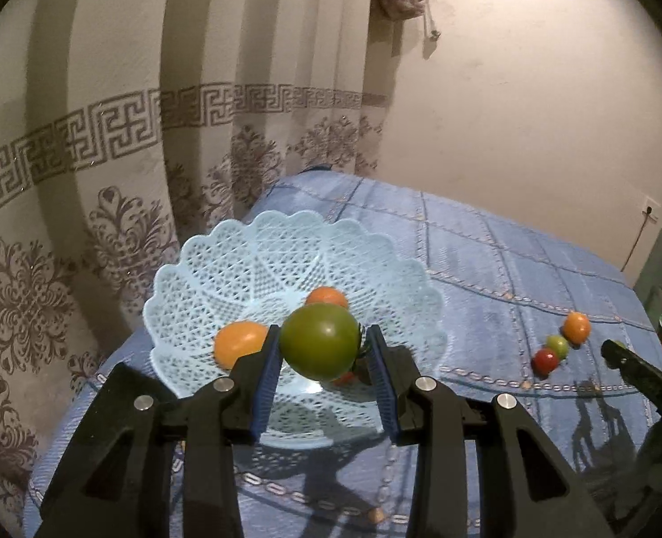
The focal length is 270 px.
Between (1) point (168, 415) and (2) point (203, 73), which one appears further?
(2) point (203, 73)

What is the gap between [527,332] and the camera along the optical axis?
0.817ft

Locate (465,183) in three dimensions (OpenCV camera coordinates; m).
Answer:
(0.585, -0.365, 1.043)

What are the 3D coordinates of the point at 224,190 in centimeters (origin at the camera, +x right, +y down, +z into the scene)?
(-12.8, -9.4, 30.4)

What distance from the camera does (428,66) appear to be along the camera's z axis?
0.833 m

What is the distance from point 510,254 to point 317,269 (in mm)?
322

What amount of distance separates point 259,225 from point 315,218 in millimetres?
56

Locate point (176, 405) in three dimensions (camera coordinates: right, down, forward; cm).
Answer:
(-4.8, 4.3, 6.7)

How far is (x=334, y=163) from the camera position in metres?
0.719

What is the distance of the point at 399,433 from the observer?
0.207 ft

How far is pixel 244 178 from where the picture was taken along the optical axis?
0.436 meters

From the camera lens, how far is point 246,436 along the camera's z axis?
0.201 feet

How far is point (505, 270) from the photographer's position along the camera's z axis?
0.337 m

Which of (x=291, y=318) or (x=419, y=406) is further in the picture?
(x=291, y=318)

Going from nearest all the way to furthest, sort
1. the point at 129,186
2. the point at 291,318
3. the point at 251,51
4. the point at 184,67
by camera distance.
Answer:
1. the point at 291,318
2. the point at 129,186
3. the point at 184,67
4. the point at 251,51

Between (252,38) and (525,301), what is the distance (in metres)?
0.536

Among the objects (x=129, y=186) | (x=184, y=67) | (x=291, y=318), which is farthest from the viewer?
(x=184, y=67)

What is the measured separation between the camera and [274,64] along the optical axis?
1.099 ft

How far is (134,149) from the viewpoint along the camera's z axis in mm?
157

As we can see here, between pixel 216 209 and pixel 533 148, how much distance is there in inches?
47.66

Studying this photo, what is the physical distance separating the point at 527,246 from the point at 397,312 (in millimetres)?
363

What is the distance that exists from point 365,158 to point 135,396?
1145 millimetres

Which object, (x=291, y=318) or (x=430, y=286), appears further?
(x=430, y=286)
